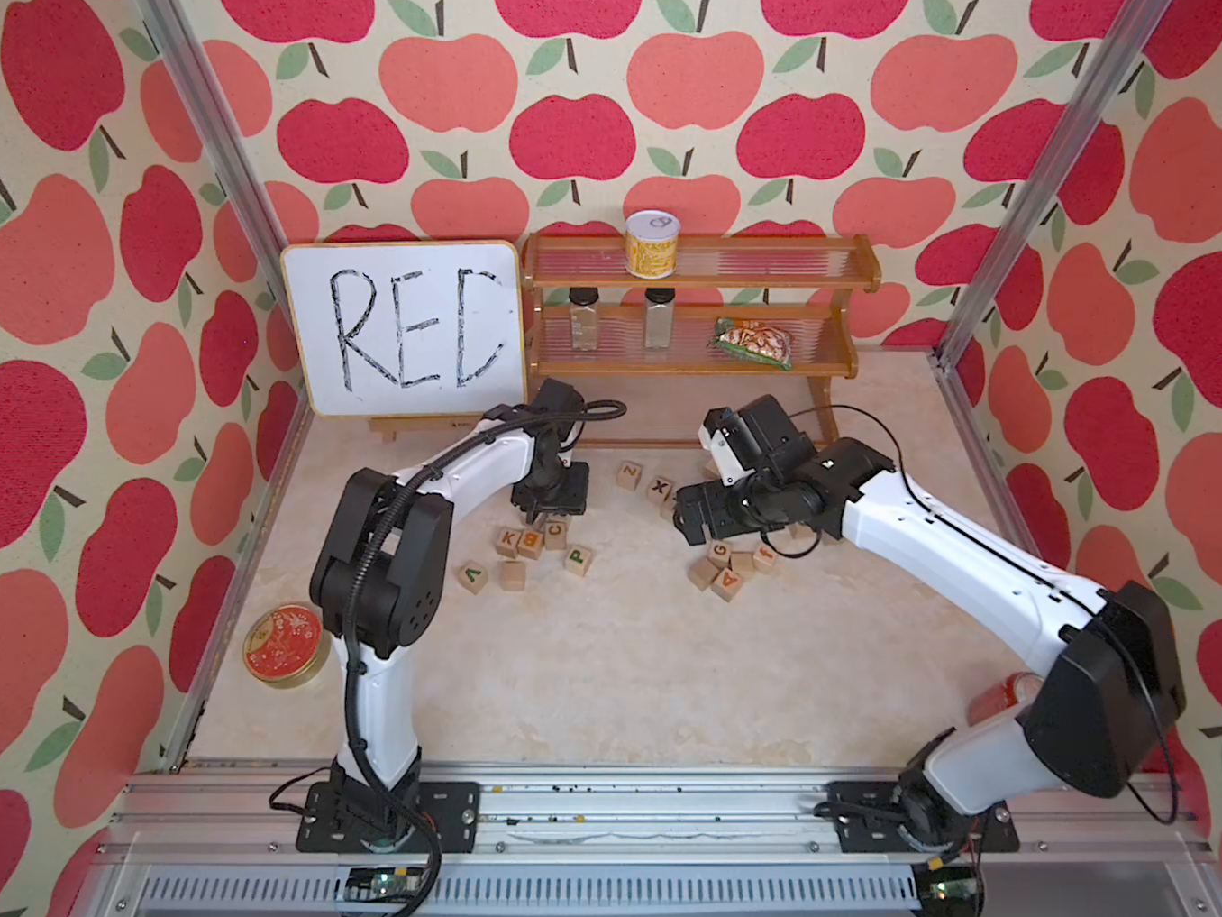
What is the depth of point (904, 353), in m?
1.237
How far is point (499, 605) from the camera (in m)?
0.918
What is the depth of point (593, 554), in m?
0.957
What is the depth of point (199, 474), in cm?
90.7
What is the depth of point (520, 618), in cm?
91.2
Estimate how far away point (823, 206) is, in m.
1.054
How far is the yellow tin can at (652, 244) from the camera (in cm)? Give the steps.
Endpoints: (652, 208), (652, 280)
Physical size ≈ 9.9 cm
Size in pixels = 280 − 208 = 72 px
Focal length ≈ 660 px
Depth = focal length × physical size ÷ size in pixels = 660 × 9.9 ÷ 72 = 90.8 cm
